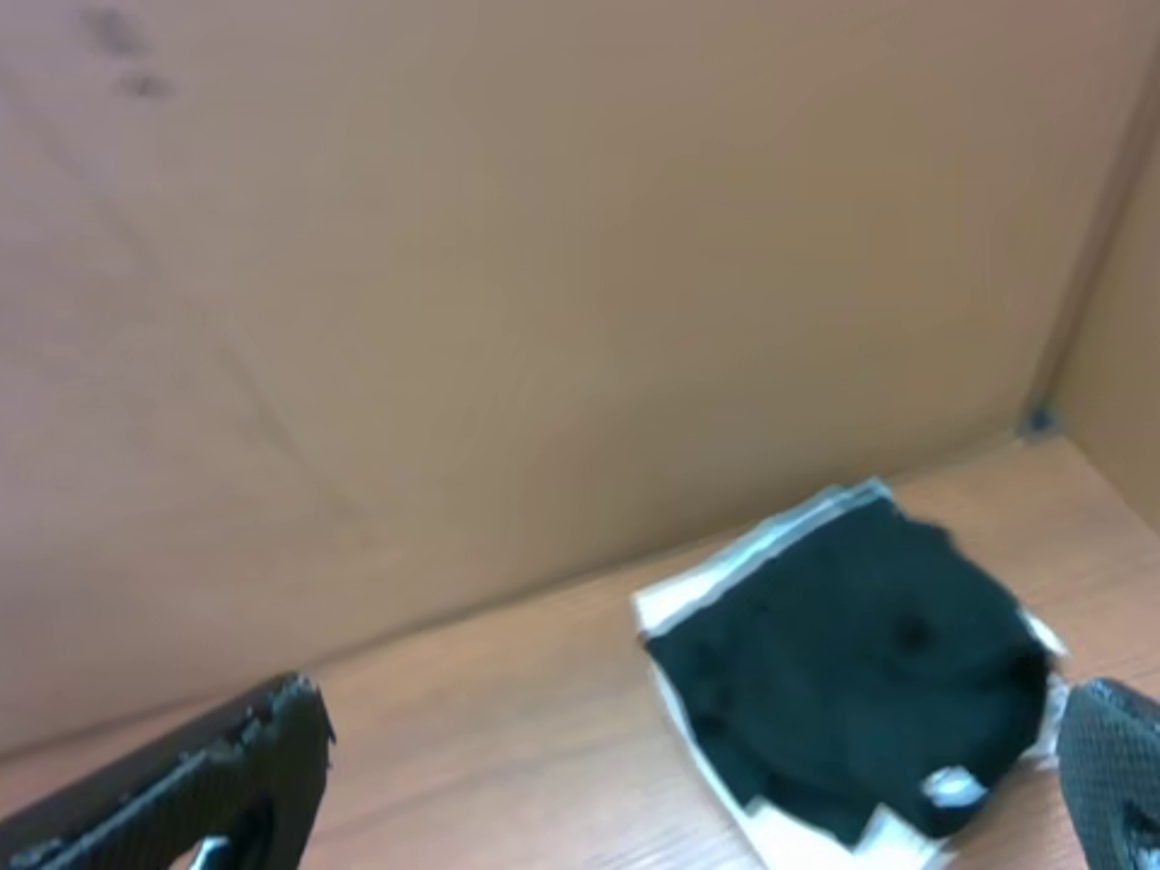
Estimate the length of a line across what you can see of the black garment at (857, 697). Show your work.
True span ≈ 24.9 cm
Edge pixels: (726, 784), (1011, 597)
Span in the image = √((1011 - 726)² + (784 - 597)²) = 341 px
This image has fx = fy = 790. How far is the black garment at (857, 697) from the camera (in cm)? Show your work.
Distance from the camera = focal length · true span / span in the image = 790 · 24.9 / 341 = 57.7 cm
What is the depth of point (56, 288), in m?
0.421
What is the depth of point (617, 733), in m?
0.669
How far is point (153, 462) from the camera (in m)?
0.523
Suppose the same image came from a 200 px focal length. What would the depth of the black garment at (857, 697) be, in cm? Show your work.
Distance from the camera = focal length · true span / span in the image = 200 · 24.9 / 341 = 14.6 cm
